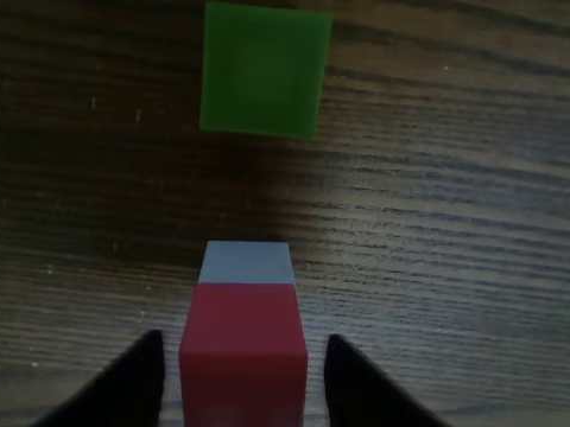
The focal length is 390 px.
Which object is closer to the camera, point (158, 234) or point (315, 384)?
point (158, 234)

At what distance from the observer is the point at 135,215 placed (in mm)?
118

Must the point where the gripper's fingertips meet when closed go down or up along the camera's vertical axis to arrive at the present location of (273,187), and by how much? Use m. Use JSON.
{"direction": "up", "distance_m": 0.044}

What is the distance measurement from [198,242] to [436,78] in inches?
3.34

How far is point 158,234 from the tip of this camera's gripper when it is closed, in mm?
49

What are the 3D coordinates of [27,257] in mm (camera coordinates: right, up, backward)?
(-86, -15, -119)

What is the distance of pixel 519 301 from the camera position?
0.142 metres

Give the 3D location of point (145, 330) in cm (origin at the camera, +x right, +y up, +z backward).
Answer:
(-5.0, -4.2, -13.3)

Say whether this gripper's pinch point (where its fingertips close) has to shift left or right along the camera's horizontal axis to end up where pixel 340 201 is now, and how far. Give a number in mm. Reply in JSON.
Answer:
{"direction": "right", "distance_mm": 28}

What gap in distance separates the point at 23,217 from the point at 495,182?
0.487 ft

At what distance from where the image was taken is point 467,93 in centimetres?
11.5

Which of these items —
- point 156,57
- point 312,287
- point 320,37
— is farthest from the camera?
point 312,287

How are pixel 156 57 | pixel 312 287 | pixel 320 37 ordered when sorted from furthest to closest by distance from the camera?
pixel 312 287 > pixel 156 57 > pixel 320 37

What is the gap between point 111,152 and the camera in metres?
0.110

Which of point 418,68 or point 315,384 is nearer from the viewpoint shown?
point 418,68

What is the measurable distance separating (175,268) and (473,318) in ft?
0.345

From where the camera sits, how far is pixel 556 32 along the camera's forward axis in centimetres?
11.2

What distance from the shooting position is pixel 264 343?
7.8 cm

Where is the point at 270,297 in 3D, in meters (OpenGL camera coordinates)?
(-0.004, -0.020, -0.094)

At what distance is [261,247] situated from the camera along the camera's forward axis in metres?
0.121

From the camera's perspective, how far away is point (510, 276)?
0.138 m

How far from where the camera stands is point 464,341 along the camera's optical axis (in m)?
0.146

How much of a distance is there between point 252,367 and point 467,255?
0.089m

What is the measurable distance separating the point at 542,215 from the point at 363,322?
0.215 feet

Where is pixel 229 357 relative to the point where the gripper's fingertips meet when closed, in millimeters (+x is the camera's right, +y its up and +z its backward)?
(0, 8, 21)

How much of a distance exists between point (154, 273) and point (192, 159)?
42 millimetres
